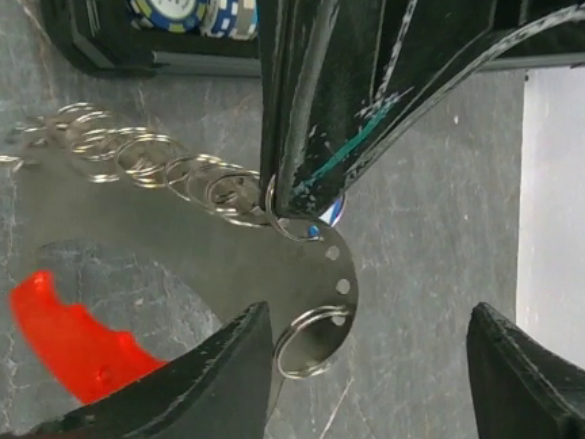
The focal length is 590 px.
the spot at pixel (11, 4) z-depth (inches) = 11.8
viewer distance to the spot at pixel (184, 263) (inches) = 7.3
farther from lens, the spot at pixel (65, 21) or the spot at pixel (469, 23) = spot at pixel (65, 21)
greater camera distance (the spot at pixel (237, 157), the spot at pixel (313, 309)) = spot at pixel (237, 157)
